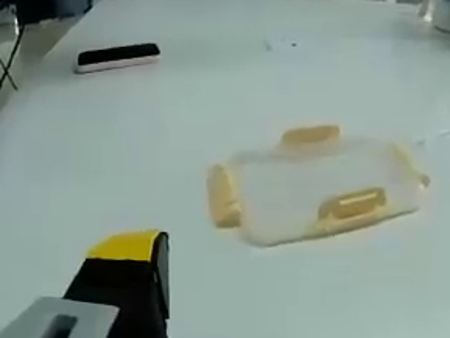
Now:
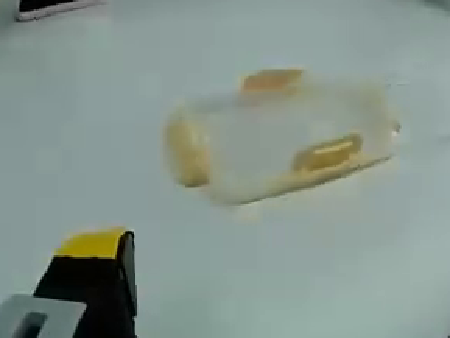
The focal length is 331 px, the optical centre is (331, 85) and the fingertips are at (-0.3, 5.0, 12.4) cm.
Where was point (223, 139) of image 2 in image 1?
[256, 188]
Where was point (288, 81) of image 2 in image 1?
[323, 137]
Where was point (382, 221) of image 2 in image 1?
[402, 268]
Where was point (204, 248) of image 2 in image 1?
[231, 282]
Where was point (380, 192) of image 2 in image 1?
[403, 241]
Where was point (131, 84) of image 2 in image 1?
[178, 137]
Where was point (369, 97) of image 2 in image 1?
[398, 153]
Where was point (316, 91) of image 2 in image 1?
[347, 146]
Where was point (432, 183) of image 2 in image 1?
out of view
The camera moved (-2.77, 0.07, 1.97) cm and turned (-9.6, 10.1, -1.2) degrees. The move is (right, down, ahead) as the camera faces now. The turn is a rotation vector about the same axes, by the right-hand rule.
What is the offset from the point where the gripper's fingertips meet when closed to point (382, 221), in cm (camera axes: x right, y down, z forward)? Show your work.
Same point in image 1: (402, 268)
Lens distortion: too large to triangulate
Estimated depth ≈ 22.3 cm
Right of the camera ≈ 3.7 cm
Down from the camera ≈ 9.9 cm
Offset = (right, down, depth) - fingertips = (3.7, 9.9, 22.3) - (-0.3, 5.0, 12.4) = (4.0, 4.9, 9.9) cm
Would closing now pinch that exact spot? no
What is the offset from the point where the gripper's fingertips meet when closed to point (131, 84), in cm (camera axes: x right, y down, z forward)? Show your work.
Same point in image 1: (178, 137)
Lens distortion: too large to triangulate
Estimated depth ≈ 27.4 cm
Right of the camera ≈ -19.1 cm
Down from the camera ≈ -0.1 cm
Offset = (right, down, depth) - fingertips = (-19.1, -0.1, 27.4) - (-0.3, 5.0, 12.4) = (-18.8, -5.1, 15.0) cm
Would closing now pinch that exact spot? no
